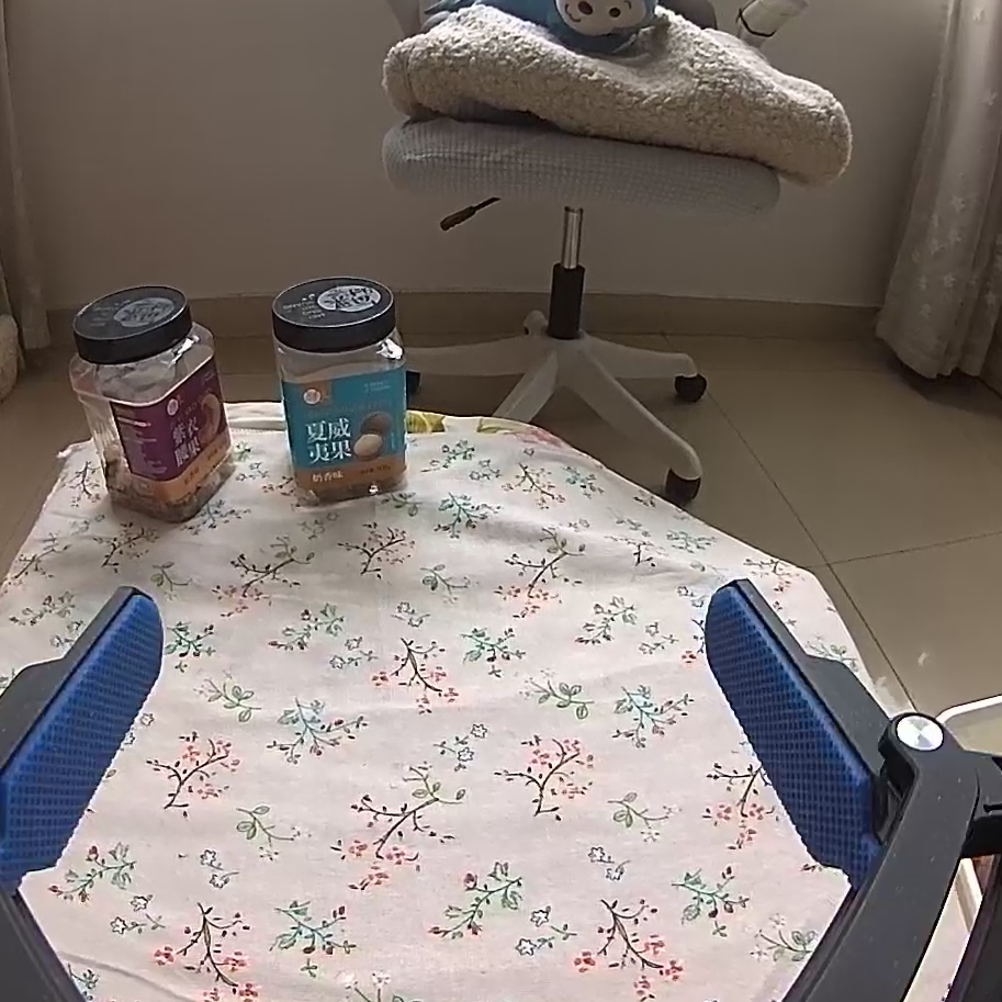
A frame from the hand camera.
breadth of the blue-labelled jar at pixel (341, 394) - 9.2 centimetres.
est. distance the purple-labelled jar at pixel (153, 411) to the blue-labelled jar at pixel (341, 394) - 14.0 centimetres.
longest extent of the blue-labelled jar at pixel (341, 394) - 17.5 centimetres.
